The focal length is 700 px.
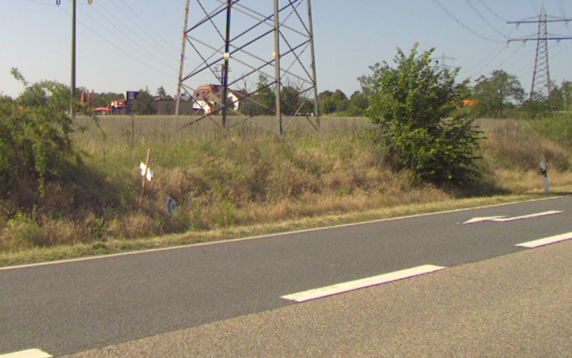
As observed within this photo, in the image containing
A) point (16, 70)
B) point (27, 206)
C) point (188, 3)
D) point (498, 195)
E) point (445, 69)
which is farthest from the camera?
point (188, 3)

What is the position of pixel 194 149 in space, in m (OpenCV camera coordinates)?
(-2.53, -0.76, 19.12)

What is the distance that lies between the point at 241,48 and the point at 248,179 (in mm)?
28510

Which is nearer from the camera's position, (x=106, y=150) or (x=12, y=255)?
(x=12, y=255)

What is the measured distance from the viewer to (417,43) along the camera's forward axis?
25.2m

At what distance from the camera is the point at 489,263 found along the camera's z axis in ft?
32.6

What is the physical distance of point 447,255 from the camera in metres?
10.6

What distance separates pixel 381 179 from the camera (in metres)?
22.2

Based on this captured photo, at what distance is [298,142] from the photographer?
2417 cm

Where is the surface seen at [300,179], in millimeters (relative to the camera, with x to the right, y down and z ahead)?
(319, 14, 18915)

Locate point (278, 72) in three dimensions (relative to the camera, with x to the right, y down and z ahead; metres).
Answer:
(-0.44, -5.39, 37.19)

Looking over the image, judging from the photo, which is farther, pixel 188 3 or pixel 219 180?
pixel 188 3

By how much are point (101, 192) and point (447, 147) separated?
536 inches

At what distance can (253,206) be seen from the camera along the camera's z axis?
16138 mm

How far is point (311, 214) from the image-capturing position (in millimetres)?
17220

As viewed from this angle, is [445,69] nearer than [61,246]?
No

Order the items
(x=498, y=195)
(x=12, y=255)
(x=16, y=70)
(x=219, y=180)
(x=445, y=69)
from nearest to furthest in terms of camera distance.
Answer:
(x=12, y=255) → (x=16, y=70) → (x=219, y=180) → (x=498, y=195) → (x=445, y=69)

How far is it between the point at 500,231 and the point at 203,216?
5543 millimetres

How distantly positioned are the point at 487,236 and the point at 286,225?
332cm

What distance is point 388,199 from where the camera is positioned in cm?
2035

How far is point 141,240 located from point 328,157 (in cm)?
1110

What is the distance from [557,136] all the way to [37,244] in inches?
1335

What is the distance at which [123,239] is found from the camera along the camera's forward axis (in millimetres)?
12302
